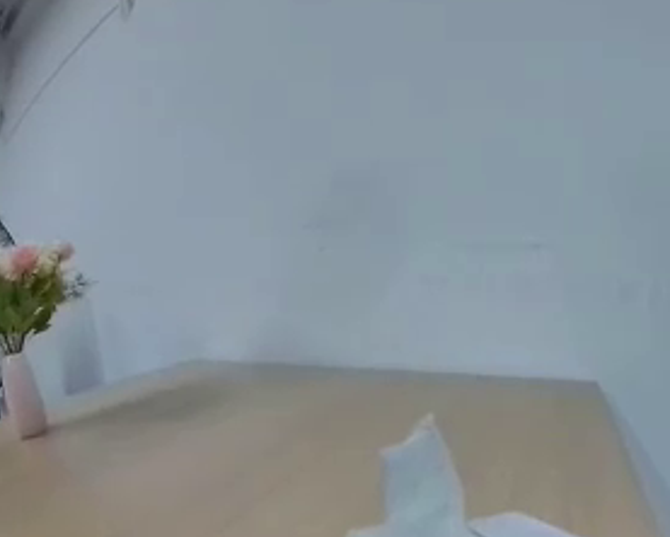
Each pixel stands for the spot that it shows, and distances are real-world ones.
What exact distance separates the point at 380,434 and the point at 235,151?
80.9 centimetres

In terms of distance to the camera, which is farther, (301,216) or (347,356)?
(301,216)

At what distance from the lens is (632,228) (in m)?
0.495

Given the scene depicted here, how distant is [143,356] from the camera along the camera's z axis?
1.209 meters

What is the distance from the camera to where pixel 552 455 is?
0.278m

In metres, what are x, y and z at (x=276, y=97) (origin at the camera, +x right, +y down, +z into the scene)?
(-0.144, -0.402, 0.902)

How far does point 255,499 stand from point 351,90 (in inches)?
30.51

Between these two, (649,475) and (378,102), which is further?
(378,102)

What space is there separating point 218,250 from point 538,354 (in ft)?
2.620

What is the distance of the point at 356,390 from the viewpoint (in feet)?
1.886

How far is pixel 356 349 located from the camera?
76.0 centimetres

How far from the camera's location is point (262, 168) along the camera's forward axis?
36.02 inches

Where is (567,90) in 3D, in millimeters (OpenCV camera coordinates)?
(377, -340, 569)

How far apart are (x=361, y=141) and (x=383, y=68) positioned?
6.24 inches

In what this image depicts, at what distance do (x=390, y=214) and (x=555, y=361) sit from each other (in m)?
0.419

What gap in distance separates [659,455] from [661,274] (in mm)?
331

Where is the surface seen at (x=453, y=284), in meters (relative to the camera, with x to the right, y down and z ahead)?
(0.214, 0.023, 0.656)

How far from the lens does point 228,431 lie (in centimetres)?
44.2

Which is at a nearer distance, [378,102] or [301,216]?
[378,102]

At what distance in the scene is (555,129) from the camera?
57.7 centimetres

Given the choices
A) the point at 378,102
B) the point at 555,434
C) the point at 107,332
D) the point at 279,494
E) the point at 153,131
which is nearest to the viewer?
the point at 279,494

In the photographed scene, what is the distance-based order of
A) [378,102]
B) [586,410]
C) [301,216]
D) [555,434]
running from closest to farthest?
[555,434], [586,410], [378,102], [301,216]

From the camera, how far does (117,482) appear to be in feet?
1.066
